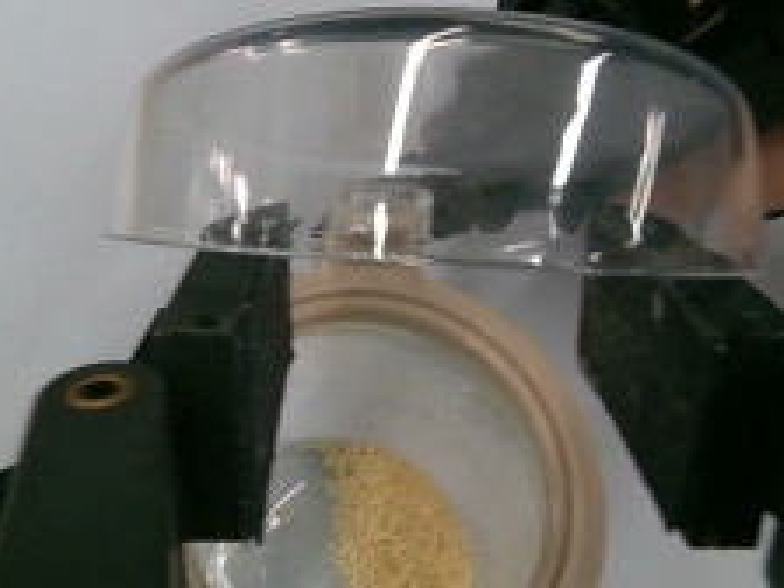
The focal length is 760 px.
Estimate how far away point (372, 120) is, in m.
0.07
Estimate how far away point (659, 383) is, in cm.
8.6
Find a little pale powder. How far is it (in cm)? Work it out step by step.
Pixel: (404, 554)
Edges: (338, 560), (466, 544)
Span in the image = √((466 - 338)² + (560 - 544)²) = 129 px
Real span ≈ 3.5 cm
Depth = focal length · real span / span in the image = 760 · 3.5 / 129 = 20.6 cm
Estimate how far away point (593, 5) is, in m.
0.18
